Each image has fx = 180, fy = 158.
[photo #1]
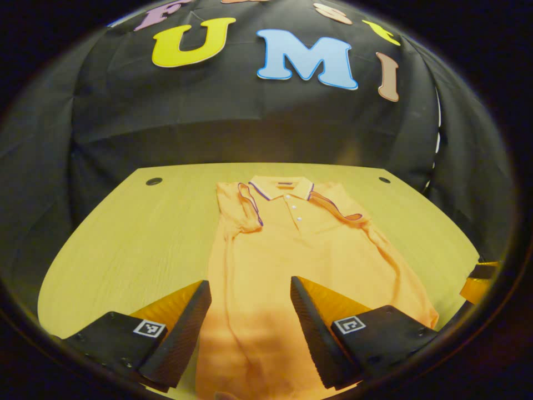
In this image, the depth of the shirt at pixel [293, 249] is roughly 28 centimetres.
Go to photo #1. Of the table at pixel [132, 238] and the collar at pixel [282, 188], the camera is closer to the table.
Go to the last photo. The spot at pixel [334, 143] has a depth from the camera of 66 centimetres.
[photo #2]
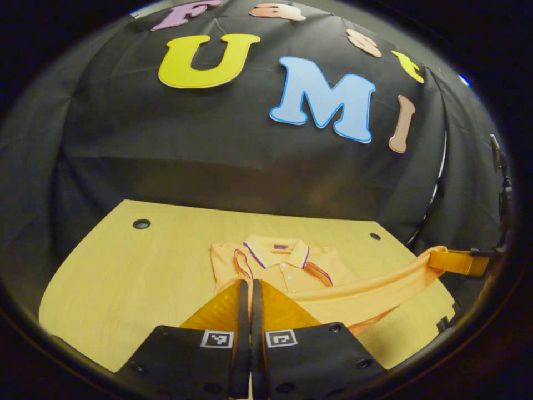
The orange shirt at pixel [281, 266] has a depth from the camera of 40 centimetres.
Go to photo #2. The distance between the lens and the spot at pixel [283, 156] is 59 centimetres.
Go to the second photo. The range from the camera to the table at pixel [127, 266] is 27 centimetres.
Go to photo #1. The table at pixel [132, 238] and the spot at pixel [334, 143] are 75 centimetres apart.
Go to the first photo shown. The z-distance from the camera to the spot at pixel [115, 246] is 23 centimetres.
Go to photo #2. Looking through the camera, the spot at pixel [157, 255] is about 34 centimetres away.
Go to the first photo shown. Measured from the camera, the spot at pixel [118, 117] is 46 centimetres away.
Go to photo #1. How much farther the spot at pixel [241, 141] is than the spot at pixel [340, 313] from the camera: 54 centimetres.
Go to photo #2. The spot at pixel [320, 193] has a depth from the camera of 67 centimetres.
